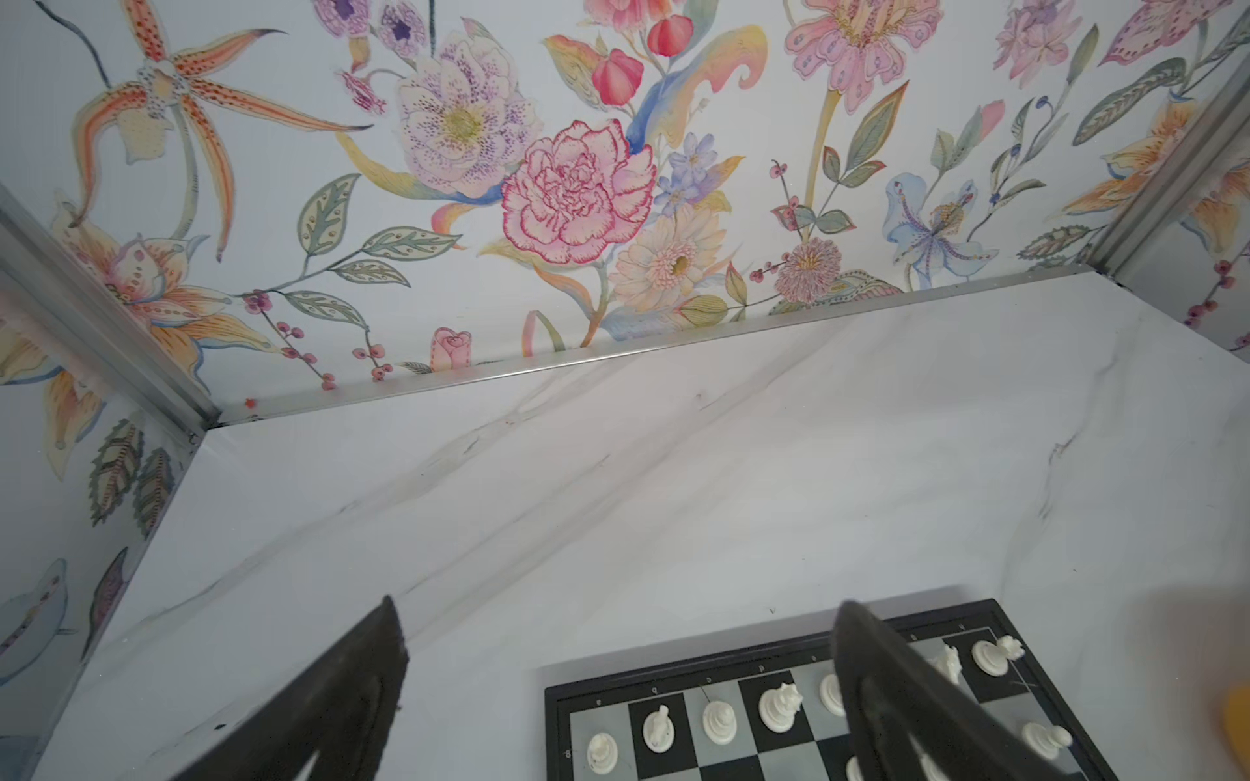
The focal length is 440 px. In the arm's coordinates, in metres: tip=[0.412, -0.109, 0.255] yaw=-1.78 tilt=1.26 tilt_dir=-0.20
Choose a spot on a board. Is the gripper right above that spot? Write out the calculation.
Board: pixel (609, 703)
Where the gripper would land: (624, 777)
Offset right in the picture ≈ -0.009 m
Offset up in the picture ≈ 0.031 m
Picture right, in the arm's axes = (cos(yaw), sin(yaw)) = (cos(-1.78), sin(-1.78)) = (-0.208, -0.978)
Picture up, in the arm's axes = (-sin(yaw), cos(yaw)) = (0.978, -0.208)
Move = offset right × picture right + offset up × picture up = -0.009 × (-0.208, -0.978) + 0.031 × (0.978, -0.208) = (0.032, 0.002) m
New position = tip + move = (0.412, -0.109) + (0.032, 0.002) = (0.444, -0.107) m
Length of the move = √(0.032² + 0.002²) = 0.032 m
Lined up (within 0.02 m)? 0.032 ≥ 0.02, so no
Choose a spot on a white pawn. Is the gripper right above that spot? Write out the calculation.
White pawn: pixel (991, 655)
Where the gripper would land: (624, 777)
Offset right in the picture ≈ 0.238 m
Offset up in the picture ≈ 0.050 m
Picture right, in the arm's axes = (cos(yaw), sin(yaw)) = (cos(-1.78), sin(-1.78)) = (-0.208, -0.978)
Picture up, in the arm's axes = (-sin(yaw), cos(yaw)) = (0.978, -0.208)
Move = offset right × picture right + offset up × picture up = 0.238 × (-0.208, -0.978) + 0.050 × (0.978, -0.208) = (-0.001, -0.243) m
New position = tip + move = (0.412, -0.109) + (-0.001, -0.243) = (0.411, -0.352) m
Length of the move = √((-0.001)² + (-0.243)²) = 0.243 m
Lined up (within 0.02 m)? 0.243 ≥ 0.02, so no
